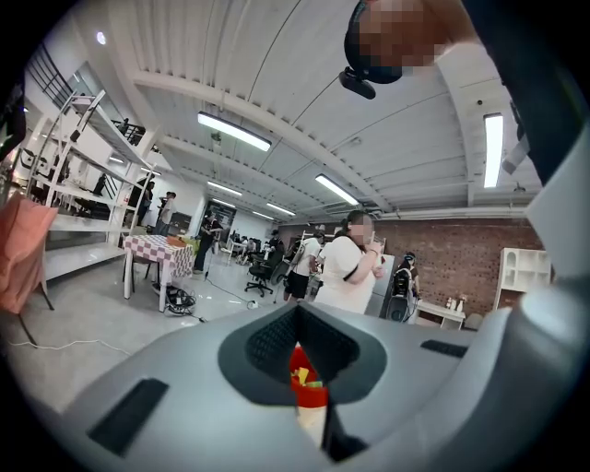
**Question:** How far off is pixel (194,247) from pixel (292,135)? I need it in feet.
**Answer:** roughly 9.7ft

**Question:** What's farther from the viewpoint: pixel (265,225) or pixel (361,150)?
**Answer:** pixel (265,225)

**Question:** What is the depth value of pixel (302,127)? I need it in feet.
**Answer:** roughly 5.7ft

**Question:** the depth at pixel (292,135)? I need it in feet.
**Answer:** roughly 5.8ft

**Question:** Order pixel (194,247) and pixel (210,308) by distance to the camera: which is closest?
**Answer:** pixel (210,308)

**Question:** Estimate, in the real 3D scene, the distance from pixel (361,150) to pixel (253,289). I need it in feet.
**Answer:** roughly 11.0ft

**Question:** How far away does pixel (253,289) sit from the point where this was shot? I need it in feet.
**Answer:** roughly 9.4ft

